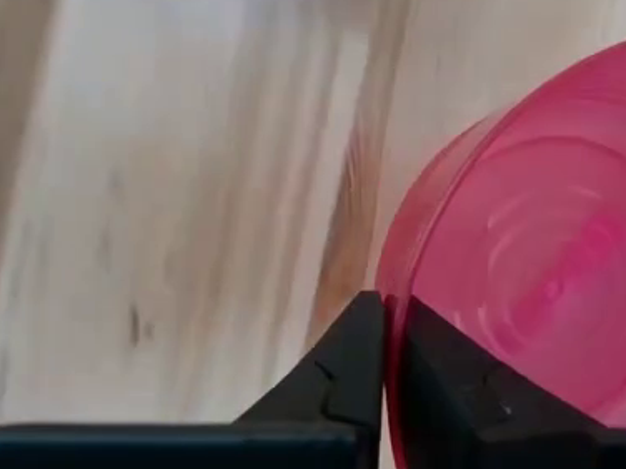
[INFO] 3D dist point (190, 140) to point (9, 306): 6.6 cm.
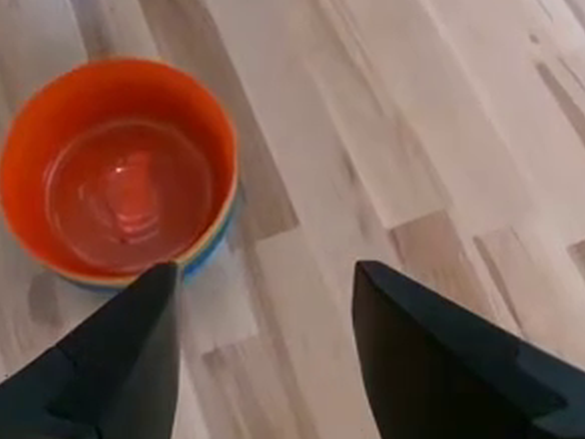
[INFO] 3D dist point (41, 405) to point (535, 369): 5.0 cm.
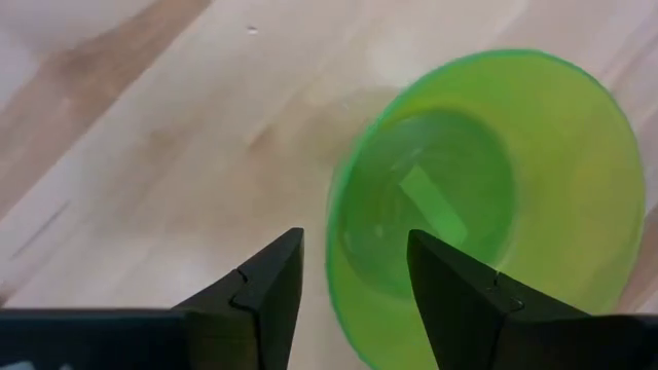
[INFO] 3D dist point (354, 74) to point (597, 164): 9.9 cm.
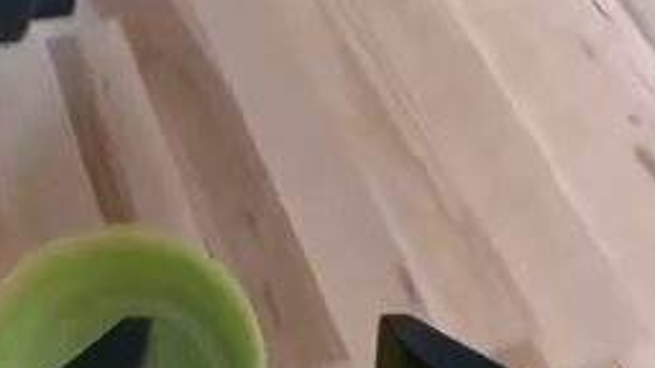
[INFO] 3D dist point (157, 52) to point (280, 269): 14.7 cm.
